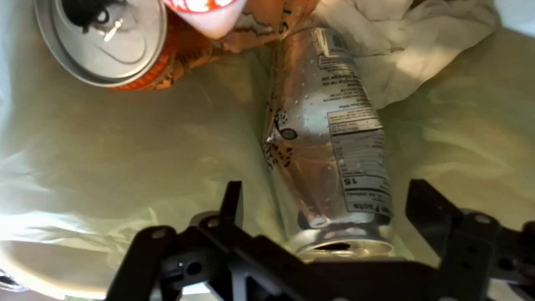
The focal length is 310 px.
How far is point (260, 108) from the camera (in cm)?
22.7
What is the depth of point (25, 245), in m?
0.131
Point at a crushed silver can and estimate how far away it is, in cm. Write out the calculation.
Location: (324, 138)
Opposite edges: (264, 151), (384, 137)
Size in the image = sqrt((384 - 264)**2 + (151 - 137)**2) = 121 px
Real size ~ 7.3 cm
Distance = focal length * real size / size in the image = 310 * 7.3 / 121 = 18.7 cm
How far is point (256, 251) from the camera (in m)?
0.091
